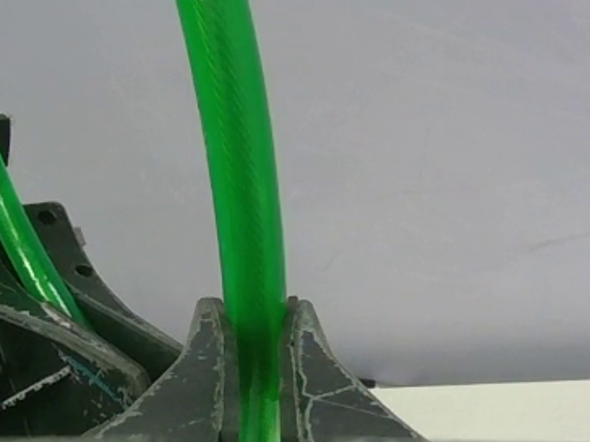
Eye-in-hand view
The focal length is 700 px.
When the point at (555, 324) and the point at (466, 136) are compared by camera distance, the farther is the point at (555, 324).
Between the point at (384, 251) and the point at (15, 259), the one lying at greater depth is the point at (384, 251).
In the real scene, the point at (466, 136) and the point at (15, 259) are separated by 45.3 cm, point to point.
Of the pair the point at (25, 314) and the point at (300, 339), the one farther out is the point at (25, 314).
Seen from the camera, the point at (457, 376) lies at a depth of 75.2 cm.
